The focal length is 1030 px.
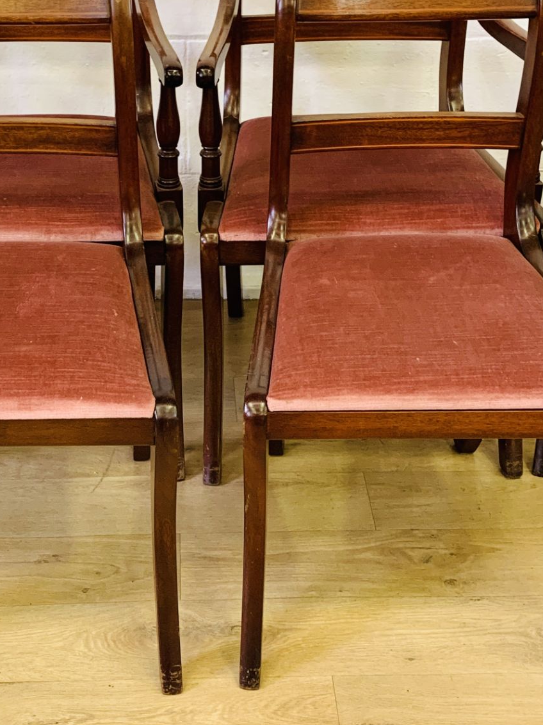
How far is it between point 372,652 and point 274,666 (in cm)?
15

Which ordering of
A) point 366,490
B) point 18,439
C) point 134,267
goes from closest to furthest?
point 18,439 → point 134,267 → point 366,490

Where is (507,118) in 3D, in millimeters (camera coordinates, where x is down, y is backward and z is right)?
(-352, -1493, 339)

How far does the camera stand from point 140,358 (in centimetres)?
131

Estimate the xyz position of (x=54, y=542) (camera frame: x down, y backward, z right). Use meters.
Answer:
(0.30, -1.70, -0.36)

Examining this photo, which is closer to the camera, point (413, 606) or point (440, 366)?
point (440, 366)

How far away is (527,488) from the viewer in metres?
1.87

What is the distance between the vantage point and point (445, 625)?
157 cm

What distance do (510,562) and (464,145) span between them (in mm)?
671

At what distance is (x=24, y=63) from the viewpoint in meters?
2.17

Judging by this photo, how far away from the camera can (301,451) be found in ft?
6.41

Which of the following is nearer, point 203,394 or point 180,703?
point 180,703

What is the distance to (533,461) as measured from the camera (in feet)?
6.26

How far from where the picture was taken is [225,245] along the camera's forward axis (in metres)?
1.62

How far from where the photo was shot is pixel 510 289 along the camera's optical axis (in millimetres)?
1436

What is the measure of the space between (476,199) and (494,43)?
72cm

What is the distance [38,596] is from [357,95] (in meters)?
1.30

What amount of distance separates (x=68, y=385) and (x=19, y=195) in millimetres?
540

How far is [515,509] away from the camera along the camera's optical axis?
5.94 ft

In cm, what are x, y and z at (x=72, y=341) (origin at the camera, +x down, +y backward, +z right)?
(-3, -129, -25)

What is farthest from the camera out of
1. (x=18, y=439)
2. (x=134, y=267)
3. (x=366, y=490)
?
(x=366, y=490)

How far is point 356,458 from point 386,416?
668 mm

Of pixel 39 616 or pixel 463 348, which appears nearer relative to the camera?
pixel 463 348
